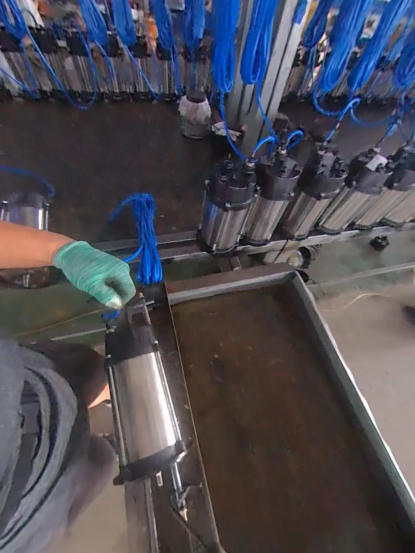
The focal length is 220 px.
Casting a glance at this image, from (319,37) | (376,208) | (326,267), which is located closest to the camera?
(376,208)

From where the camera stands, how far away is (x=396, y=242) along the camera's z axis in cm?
196.6

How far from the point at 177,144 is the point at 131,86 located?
1.183 feet

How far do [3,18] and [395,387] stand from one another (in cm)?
233.8

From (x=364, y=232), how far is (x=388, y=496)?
798 mm

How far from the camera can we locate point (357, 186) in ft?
2.112

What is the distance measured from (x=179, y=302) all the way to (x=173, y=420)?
0.357 metres

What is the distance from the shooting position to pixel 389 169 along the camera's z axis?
0.628m

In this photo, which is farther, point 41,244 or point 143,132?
point 143,132

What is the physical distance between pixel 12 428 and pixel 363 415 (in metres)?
0.755

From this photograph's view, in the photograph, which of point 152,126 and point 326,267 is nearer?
point 152,126

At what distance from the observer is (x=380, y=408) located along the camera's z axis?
4.219ft

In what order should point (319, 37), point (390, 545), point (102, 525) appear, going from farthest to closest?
point (102, 525)
point (319, 37)
point (390, 545)

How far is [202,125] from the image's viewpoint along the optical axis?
41.05 inches

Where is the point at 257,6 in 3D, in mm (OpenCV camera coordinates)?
(122, -658, 534)

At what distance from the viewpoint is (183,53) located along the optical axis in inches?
38.16

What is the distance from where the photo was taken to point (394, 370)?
1.357m

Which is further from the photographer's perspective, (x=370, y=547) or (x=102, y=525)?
(x=102, y=525)

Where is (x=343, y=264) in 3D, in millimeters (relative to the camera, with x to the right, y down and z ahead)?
(1179, -103, 1901)

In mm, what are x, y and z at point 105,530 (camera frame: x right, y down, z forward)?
(-470, 1169, 1009)

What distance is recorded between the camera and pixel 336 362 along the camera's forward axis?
653 millimetres

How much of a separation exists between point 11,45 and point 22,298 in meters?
0.952

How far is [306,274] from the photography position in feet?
4.843
